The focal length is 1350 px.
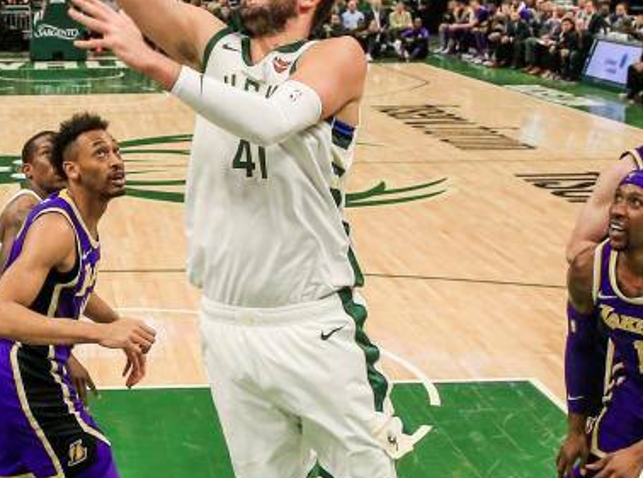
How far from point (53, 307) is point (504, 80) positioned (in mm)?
19323

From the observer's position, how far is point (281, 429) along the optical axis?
3747mm

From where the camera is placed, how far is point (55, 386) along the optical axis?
4.20m

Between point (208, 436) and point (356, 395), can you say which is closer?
point (356, 395)

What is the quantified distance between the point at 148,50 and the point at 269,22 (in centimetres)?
76

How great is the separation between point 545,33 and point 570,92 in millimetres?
3226

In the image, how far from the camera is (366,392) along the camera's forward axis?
373cm

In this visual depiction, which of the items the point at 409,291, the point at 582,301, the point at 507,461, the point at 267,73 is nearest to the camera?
the point at 267,73

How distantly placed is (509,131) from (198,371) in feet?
33.0

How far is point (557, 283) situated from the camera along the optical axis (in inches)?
383

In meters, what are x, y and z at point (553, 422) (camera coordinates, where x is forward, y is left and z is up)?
(6.85, -1.16, -0.92)

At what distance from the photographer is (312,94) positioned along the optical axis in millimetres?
3279

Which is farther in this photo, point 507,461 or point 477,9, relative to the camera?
point 477,9

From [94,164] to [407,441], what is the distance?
6.71 feet

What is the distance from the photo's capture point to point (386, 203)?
12468mm

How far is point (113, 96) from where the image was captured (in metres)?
20.1

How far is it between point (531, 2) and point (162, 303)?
18.3 m

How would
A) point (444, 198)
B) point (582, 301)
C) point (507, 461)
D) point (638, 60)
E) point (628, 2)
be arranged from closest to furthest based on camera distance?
point (582, 301) < point (507, 461) < point (444, 198) < point (638, 60) < point (628, 2)

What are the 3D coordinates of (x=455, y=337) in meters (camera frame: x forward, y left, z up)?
(8.33, -0.81, -0.60)

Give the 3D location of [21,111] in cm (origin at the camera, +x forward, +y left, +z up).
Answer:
(1821, 411, 175)

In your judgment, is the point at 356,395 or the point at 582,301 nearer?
the point at 356,395

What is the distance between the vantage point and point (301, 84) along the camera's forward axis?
3312mm

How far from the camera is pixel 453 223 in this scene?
11608mm
